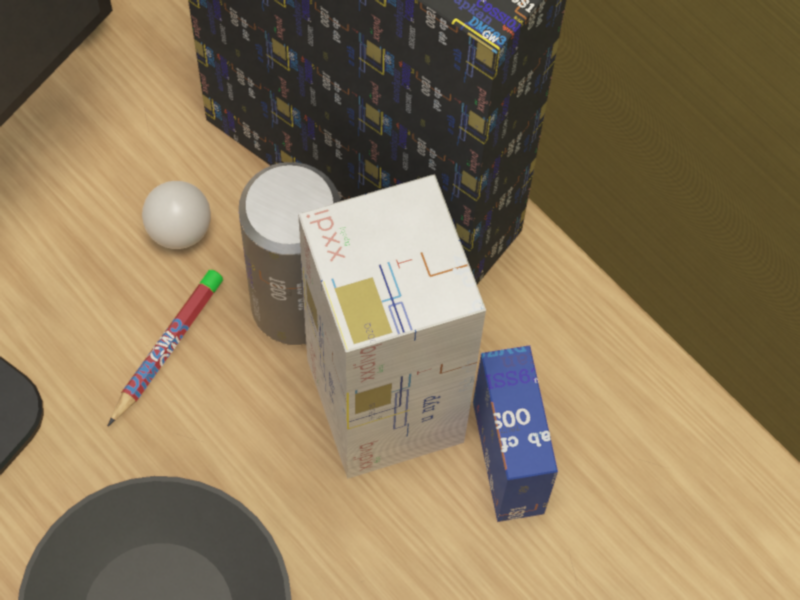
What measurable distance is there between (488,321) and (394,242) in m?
0.206

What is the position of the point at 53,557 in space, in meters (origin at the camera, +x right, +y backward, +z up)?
(-0.186, -1.004, -0.139)

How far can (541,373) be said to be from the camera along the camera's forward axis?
3.521 feet

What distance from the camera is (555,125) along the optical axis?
1.820m

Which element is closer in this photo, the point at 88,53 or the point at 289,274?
the point at 289,274

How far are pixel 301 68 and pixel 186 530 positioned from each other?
0.853 ft

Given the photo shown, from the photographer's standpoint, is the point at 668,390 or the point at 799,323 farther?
the point at 799,323

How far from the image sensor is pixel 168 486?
101.8 centimetres

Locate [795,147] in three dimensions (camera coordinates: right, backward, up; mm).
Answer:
(316, -1490, 122)

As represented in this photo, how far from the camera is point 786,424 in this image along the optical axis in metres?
1.846

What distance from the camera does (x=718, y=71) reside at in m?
1.508

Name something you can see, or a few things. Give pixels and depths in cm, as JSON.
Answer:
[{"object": "ball", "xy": [176, 214], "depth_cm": 106.6}]

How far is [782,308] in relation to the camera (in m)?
1.690

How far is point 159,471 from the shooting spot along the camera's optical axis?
3.428 ft

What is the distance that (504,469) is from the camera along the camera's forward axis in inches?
38.26

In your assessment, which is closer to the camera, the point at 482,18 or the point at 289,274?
the point at 482,18

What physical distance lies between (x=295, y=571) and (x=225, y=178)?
24.5cm

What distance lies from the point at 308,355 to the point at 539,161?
2.913ft
